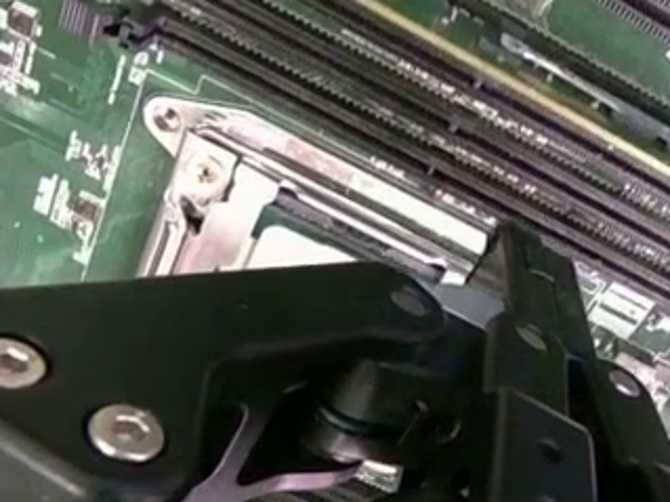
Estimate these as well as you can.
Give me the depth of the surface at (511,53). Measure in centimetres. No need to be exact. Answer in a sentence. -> The distance from the camera to the surface at (511,53) is 15 centimetres.
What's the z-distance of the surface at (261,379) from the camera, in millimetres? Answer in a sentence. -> The surface at (261,379) lies at roughly 97 millimetres from the camera.
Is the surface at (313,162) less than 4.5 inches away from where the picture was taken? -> No.
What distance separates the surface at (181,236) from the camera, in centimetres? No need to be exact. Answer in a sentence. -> The surface at (181,236) is at a depth of 19 centimetres.
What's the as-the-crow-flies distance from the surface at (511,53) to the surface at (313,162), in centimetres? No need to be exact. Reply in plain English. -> Straight-line distance, the surface at (511,53) to the surface at (313,162): 5 centimetres.
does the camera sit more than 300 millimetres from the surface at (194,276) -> No.
